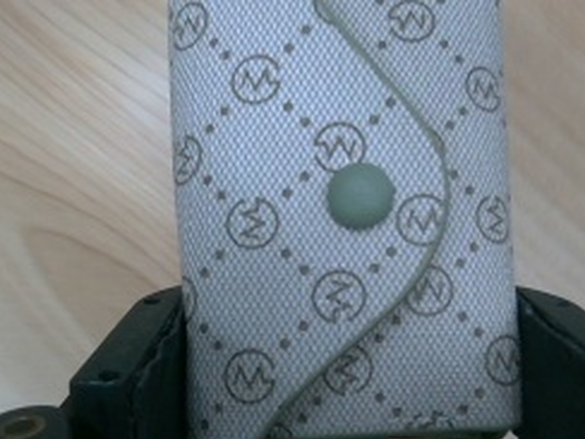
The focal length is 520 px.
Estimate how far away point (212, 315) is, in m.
0.084
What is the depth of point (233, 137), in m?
0.082
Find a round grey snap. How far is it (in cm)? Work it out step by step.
Position in the image: (360, 195)
Endpoints: (360, 164), (360, 229)
Size in the image = 229 - 164 = 65 px
Actual size: about 1.0 cm
Depth = focal length * actual size / size in the image = 520 * 1.0 / 65 = 8.0 cm
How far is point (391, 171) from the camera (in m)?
0.081
